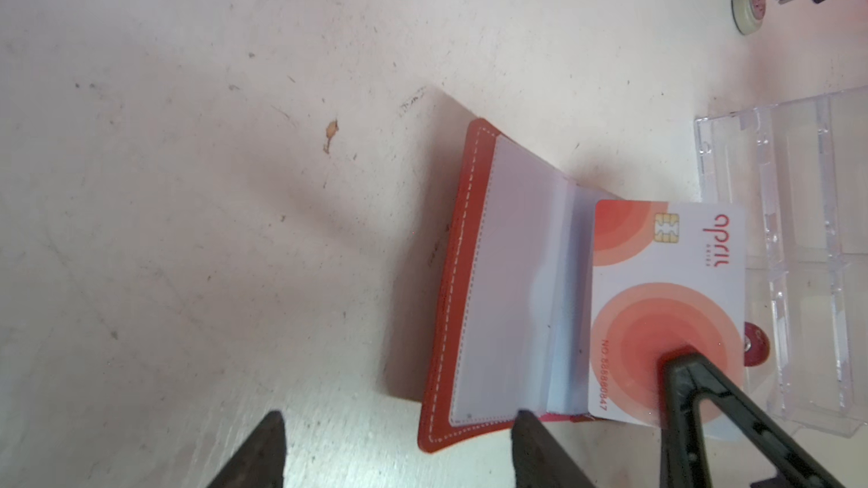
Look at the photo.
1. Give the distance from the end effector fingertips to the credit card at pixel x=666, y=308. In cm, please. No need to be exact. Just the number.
13
